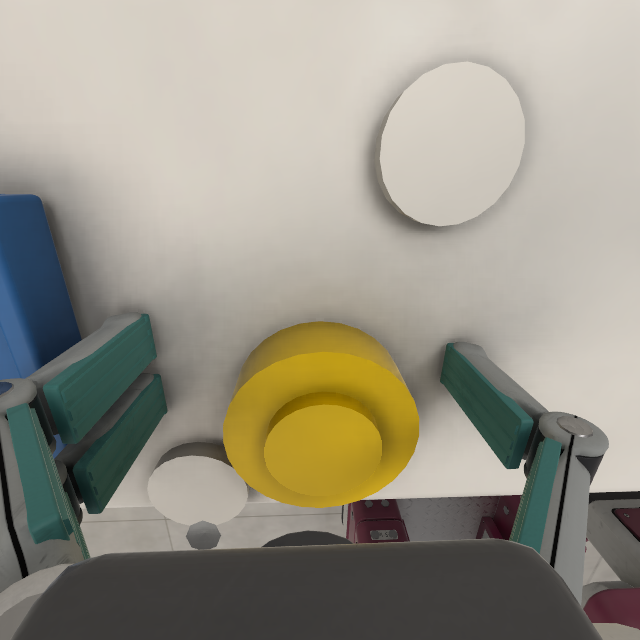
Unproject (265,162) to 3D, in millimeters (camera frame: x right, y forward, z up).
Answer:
(-17, 105, 50)

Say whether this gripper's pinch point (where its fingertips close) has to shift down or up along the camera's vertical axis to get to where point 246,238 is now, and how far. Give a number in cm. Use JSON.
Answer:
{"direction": "up", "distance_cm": 4.7}

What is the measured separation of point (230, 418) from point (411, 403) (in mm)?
62

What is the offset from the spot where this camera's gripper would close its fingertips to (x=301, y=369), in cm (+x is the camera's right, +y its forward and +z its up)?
(0.0, -2.5, 0.3)

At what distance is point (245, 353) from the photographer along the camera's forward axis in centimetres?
13.1

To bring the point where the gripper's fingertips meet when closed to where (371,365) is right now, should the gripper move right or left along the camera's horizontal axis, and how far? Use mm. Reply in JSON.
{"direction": "right", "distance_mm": 23}

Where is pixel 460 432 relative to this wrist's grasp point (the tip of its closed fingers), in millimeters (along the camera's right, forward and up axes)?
(71, 21, -33)

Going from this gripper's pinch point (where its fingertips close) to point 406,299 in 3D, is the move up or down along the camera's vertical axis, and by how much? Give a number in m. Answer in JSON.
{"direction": "up", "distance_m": 0.026}

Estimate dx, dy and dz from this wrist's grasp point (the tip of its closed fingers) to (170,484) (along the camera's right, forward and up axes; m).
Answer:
(-0.059, 0.014, -0.054)

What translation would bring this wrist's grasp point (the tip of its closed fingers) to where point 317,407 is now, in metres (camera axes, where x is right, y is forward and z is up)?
(0.006, -0.027, -0.009)

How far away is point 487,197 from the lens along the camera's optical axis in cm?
10.5

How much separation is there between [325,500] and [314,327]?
69 mm

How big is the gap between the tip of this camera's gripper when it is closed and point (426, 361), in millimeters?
51

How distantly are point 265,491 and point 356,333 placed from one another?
0.229 ft

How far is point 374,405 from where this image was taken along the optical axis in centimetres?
11.3

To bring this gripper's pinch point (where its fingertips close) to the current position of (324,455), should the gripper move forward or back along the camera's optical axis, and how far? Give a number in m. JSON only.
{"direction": "back", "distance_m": 0.020}

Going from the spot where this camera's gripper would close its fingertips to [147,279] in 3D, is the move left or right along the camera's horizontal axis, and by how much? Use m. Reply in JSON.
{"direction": "left", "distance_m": 0.055}

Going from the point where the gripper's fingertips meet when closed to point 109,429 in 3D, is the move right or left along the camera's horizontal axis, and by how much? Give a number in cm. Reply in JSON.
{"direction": "left", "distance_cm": 5.9}

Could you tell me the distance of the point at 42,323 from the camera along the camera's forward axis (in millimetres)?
102

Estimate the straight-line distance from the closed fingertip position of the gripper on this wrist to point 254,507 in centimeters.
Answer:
129.7
